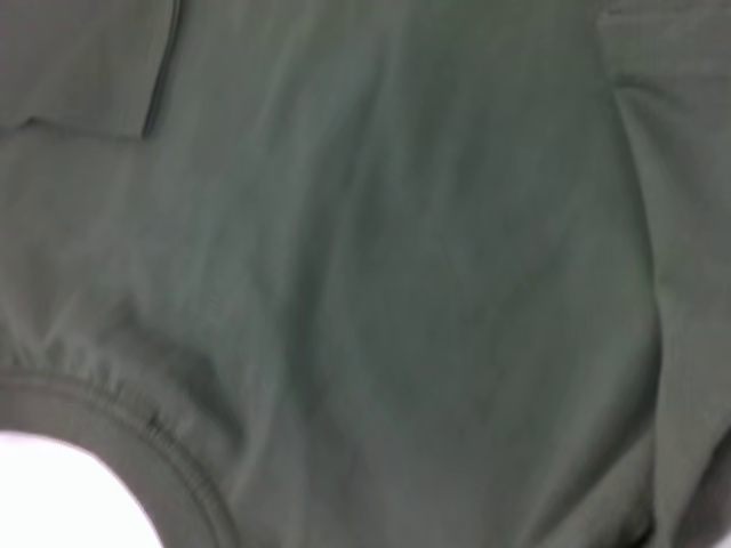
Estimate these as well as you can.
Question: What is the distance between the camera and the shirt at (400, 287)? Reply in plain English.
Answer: Looks like 9.6 inches.

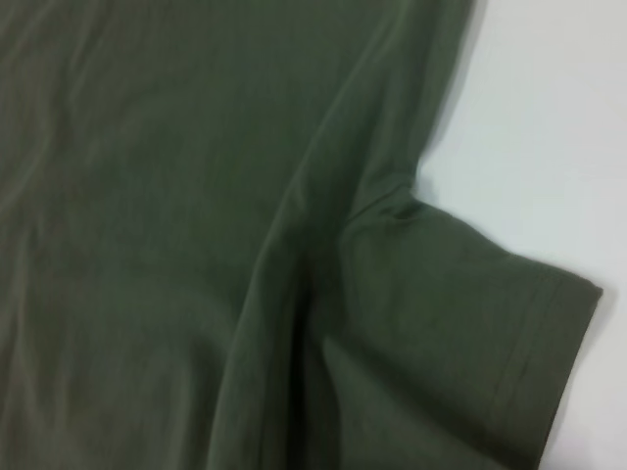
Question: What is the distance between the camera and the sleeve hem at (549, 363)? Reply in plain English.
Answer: Looks like 8.1 inches.

